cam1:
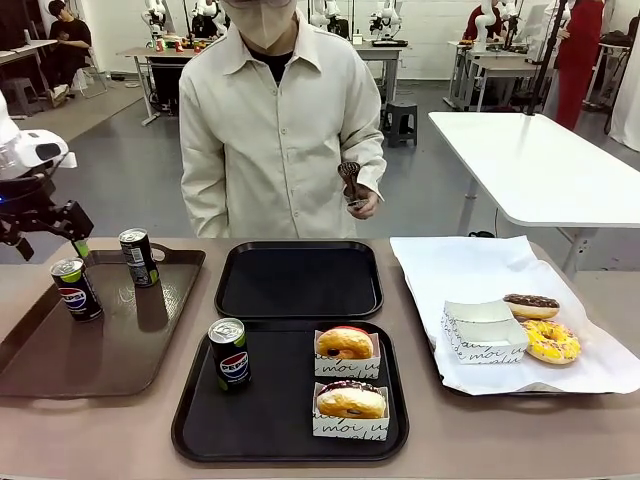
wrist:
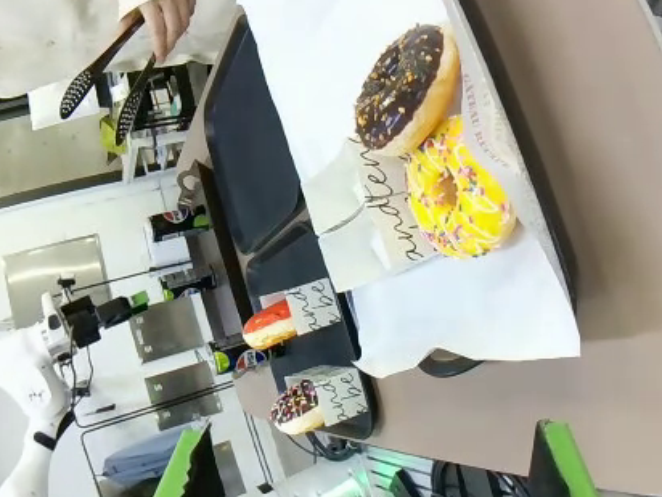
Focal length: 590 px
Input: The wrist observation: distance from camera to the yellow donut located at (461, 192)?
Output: ~34.9 cm
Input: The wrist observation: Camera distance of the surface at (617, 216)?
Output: ~30.5 cm
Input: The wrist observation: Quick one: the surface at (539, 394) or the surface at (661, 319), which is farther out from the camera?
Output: the surface at (539, 394)
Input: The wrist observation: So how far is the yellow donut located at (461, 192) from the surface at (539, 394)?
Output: ~16.6 cm
